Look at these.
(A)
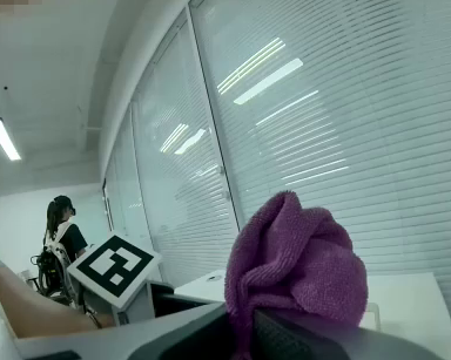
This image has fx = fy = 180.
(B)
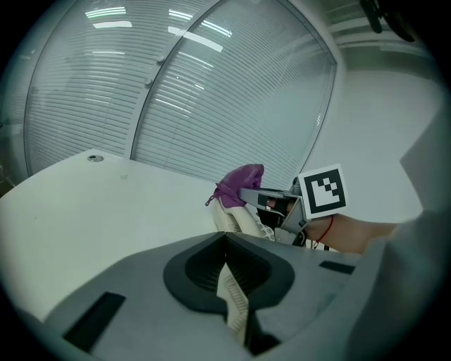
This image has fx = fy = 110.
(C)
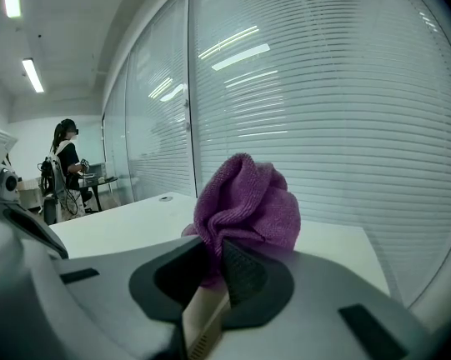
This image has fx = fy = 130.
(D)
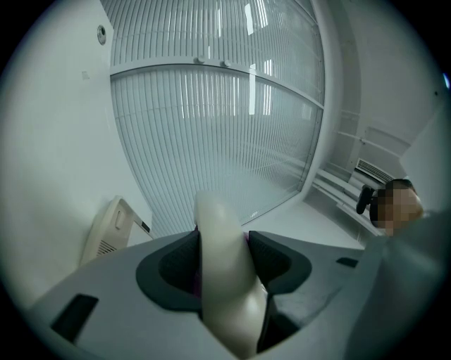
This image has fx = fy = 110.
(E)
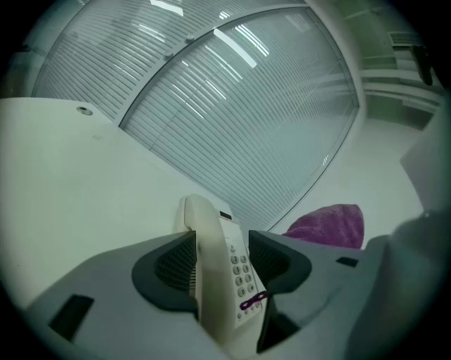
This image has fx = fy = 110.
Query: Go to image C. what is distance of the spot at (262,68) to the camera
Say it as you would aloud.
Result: Thirty-two centimetres
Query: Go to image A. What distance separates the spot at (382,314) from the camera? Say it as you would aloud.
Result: Twenty centimetres
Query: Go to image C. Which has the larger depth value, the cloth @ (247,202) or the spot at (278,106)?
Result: The spot at (278,106)
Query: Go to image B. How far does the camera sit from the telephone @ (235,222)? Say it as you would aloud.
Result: Twenty-three centimetres
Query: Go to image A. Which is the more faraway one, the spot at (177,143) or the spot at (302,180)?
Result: The spot at (177,143)
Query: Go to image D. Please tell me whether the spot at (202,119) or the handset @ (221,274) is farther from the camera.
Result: The spot at (202,119)
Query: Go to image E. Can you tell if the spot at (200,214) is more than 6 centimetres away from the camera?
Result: Yes
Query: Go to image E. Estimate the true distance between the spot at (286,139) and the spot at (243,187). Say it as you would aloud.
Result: Thirty-six centimetres
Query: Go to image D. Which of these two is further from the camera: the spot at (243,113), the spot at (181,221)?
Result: The spot at (181,221)
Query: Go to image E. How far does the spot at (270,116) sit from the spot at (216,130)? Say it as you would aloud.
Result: Twenty-seven centimetres
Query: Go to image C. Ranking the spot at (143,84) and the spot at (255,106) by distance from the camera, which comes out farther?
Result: The spot at (143,84)
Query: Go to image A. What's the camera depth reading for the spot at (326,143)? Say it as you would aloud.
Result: Forty-six centimetres
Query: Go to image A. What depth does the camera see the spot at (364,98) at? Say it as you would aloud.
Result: Thirty-eight centimetres
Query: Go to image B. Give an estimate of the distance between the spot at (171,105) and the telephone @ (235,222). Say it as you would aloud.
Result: Fifty centimetres
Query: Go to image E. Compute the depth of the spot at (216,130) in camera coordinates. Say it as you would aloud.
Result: Forty-two centimetres
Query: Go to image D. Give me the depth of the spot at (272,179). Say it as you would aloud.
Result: Eighty-nine centimetres
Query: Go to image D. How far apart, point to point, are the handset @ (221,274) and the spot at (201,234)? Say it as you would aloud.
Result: Four centimetres
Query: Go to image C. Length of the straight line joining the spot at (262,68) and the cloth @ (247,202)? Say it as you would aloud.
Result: Forty-five centimetres
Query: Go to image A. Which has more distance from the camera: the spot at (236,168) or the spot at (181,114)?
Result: The spot at (181,114)
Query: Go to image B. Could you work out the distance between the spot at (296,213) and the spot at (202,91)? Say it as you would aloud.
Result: Fifty-four centimetres
